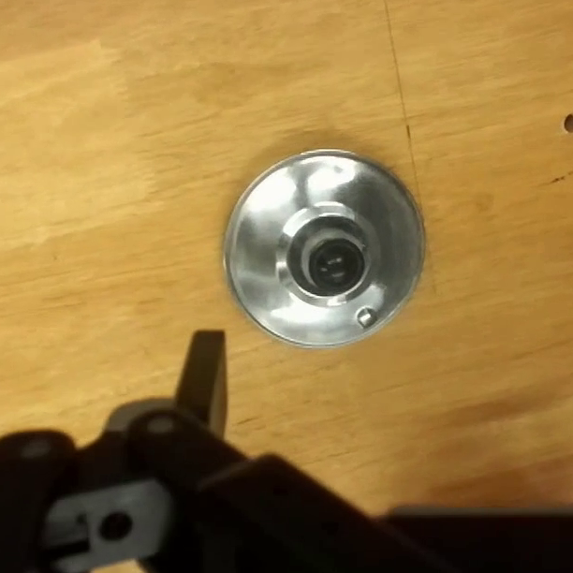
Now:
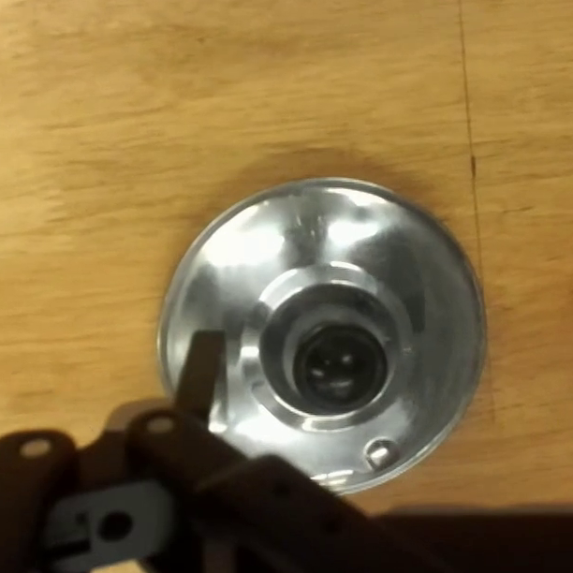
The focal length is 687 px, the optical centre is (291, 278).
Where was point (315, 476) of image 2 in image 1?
[327, 333]
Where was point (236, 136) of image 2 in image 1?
[258, 128]
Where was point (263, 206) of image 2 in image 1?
[280, 172]
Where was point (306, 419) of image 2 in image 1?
[319, 299]
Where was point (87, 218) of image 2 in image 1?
[171, 189]
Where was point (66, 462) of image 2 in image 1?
on the gripper
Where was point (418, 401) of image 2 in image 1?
[386, 283]
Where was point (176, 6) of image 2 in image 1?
[214, 52]
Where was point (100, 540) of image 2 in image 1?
on the gripper
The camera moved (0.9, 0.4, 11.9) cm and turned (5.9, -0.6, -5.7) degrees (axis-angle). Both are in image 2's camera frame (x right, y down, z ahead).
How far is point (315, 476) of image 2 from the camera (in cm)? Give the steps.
Same point in image 1: (327, 333)
Lens distortion: small
Corrected for the turn = (327, 333) rotated by (-5.9, 0.6, 5.7) degrees = (325, 409)
Disparity in y = 409 − 476 = -67 px
Pixels from centre = 409 − 278 = 131 px
Depth = (focal length × move down − pixels from centre × move ahead) / disparity = (687 × 0.4 − 131 × 11.9) / (-67) = (274.8 − 1558.9) / (-67) = -1284.1 / (-67) = 19.2 cm
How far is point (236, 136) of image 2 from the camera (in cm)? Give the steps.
Same point in image 1: (258, 128)
Lens distortion: small
Corrected for the turn = (258, 128) rotated by (-5.9, 0.6, 5.7) degrees = (277, 199)
Disparity in y = 199 − 136 = 63 px
Pixels from centre = 199 − 278 = -79 px
Depth = (focal length × move down − pixels from centre × move ahead) / disparity = (687 × 0.4 − (-79) × 11.9) / 63 = (274.8 − (-940.1)) / 63 = 1214.9 / 63 = 19.3 cm
